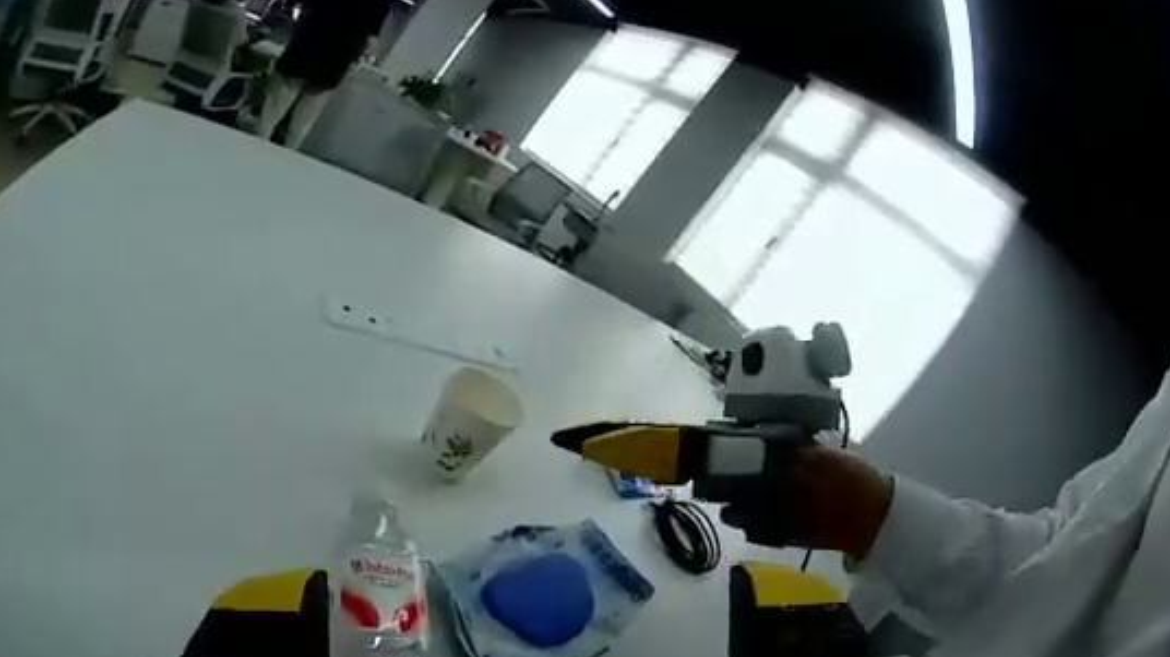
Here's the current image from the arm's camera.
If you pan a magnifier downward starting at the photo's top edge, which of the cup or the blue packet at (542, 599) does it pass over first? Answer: The cup.
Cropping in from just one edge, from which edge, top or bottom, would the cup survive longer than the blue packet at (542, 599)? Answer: Bottom.
